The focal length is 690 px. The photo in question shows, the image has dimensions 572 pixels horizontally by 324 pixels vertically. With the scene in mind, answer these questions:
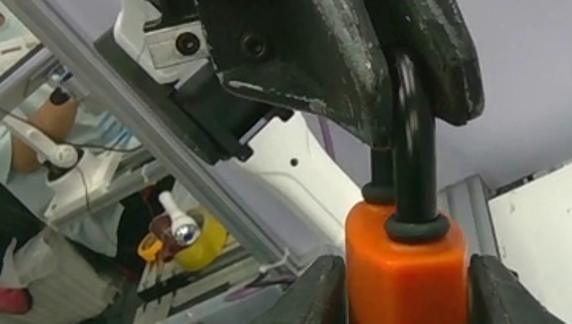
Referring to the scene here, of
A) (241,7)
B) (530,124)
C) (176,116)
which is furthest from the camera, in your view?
(530,124)

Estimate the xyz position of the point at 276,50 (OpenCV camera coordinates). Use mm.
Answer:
(-2, -26, 163)

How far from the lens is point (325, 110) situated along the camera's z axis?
140 mm

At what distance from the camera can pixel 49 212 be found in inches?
60.41

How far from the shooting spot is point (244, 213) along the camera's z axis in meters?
0.905

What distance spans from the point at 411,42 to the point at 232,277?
0.956m

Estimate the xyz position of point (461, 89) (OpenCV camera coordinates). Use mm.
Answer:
(28, -12, 108)

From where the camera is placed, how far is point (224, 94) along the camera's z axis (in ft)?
1.789

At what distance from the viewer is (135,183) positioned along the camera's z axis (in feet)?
4.822

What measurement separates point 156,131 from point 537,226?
17.73 inches

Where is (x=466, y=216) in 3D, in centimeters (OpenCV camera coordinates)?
(22.4, 6.8, 83.0)

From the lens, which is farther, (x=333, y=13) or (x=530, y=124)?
(x=530, y=124)

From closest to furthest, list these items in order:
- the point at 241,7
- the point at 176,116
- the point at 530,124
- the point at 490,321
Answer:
the point at 490,321
the point at 241,7
the point at 176,116
the point at 530,124

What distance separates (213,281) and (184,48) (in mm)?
913

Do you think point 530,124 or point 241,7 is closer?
point 241,7

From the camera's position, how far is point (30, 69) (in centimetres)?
99.5

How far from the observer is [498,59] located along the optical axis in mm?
771

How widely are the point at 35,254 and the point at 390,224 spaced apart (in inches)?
105.95

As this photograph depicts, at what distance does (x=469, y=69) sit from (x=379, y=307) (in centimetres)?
4.2

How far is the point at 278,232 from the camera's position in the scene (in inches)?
36.72

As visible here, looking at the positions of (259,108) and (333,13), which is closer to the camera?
(333,13)

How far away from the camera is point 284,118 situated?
0.549m

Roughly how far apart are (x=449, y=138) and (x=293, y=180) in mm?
356
